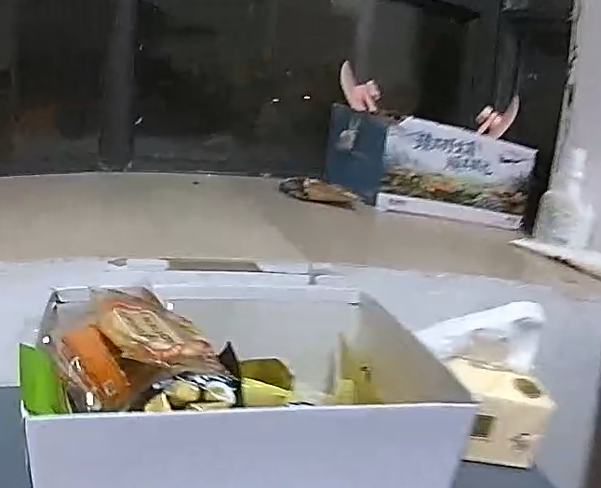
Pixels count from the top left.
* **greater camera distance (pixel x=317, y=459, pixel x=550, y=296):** pixel x=550, y=296
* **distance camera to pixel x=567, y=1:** 97.8 centimetres
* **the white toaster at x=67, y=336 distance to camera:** not in this picture
